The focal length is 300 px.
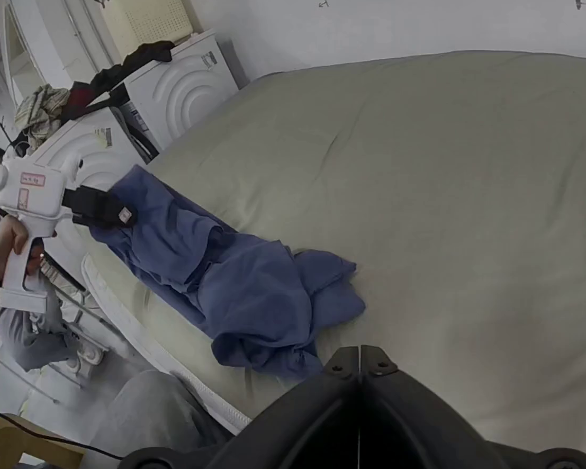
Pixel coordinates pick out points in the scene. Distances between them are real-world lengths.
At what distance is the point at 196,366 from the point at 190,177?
1.773ft

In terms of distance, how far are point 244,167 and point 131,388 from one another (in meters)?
0.510

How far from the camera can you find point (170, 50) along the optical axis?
3.793 ft

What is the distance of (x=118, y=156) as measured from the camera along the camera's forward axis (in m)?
1.105

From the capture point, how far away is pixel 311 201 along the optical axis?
49.5cm

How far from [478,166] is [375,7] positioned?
3.054 ft

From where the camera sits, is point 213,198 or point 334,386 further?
point 213,198

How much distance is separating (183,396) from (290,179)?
16.25 inches

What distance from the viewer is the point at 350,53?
3.683ft

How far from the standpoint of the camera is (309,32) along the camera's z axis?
1156mm

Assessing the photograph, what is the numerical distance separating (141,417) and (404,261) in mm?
399

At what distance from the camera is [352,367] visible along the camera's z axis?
87 mm

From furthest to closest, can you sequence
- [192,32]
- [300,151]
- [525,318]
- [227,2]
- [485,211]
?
[192,32], [227,2], [300,151], [485,211], [525,318]

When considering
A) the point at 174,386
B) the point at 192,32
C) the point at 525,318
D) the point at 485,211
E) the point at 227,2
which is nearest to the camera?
the point at 525,318

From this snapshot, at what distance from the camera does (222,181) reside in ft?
2.249

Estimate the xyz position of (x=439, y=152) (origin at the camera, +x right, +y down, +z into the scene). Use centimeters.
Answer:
(24.2, -14.0, 44.9)

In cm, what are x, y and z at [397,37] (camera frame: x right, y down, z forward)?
(37.3, -77.0, 95.2)

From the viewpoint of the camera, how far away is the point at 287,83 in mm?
1095

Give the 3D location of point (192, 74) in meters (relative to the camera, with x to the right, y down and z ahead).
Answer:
(-0.513, -0.742, 1.275)

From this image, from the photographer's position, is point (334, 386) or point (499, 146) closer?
point (334, 386)

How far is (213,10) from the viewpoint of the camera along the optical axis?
1.329 meters

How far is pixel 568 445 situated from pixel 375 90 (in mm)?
838

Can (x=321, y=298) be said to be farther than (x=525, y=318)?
Yes
